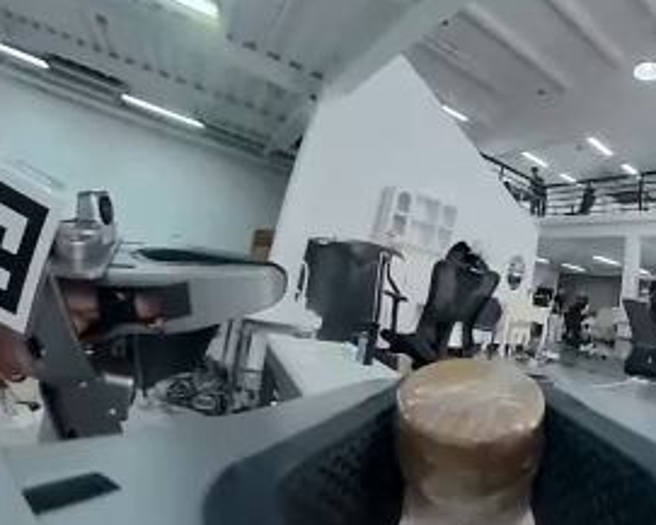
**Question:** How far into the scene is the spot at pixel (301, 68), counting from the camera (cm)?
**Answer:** Approximately 352.0 cm.

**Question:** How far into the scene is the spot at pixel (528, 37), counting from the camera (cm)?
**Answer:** Approximately 553.8 cm.

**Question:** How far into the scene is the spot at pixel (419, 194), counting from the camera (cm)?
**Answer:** Approximately 430.4 cm.

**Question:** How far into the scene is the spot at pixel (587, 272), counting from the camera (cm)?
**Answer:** Approximately 673.6 cm.

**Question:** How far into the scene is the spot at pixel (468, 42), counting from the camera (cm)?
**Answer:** Approximately 617.5 cm.

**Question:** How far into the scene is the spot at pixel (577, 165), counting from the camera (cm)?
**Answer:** Approximately 764.6 cm.

